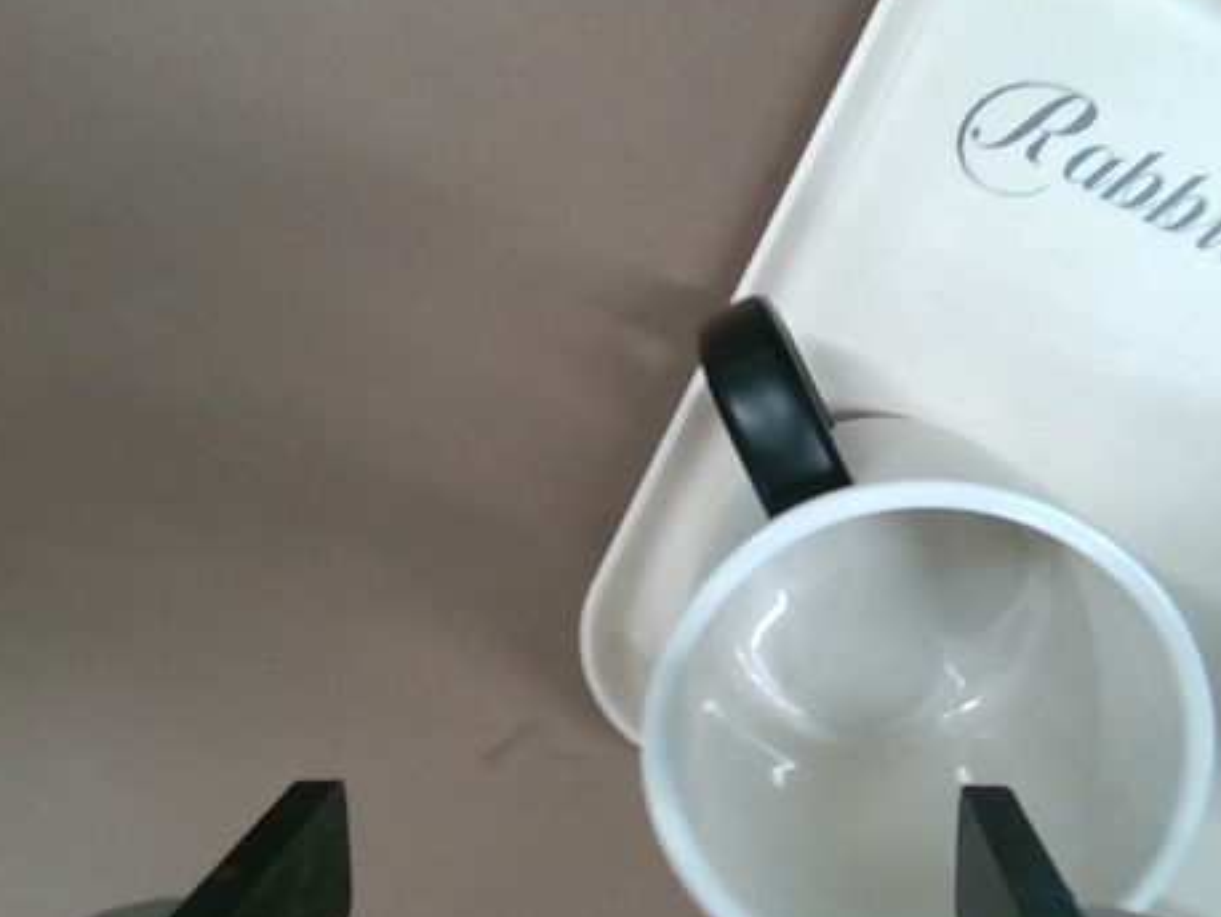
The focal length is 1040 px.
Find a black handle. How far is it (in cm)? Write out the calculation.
Location: (771, 406)
Edges: (724, 423), (812, 384)
Apparent size = √((812 − 724)² + (423 − 384)²) = 96 px
True size ≈ 1.6 cm
Distance = focal length × true size ÷ apparent size = 1040 × 1.6 ÷ 96 = 17.3 cm
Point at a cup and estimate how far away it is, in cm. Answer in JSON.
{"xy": [918, 633], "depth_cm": 25.7}
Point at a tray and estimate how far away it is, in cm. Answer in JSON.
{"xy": [1139, 219], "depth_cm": 23.6}
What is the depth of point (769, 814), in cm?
21.3
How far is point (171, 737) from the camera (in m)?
0.277
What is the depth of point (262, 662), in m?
0.271
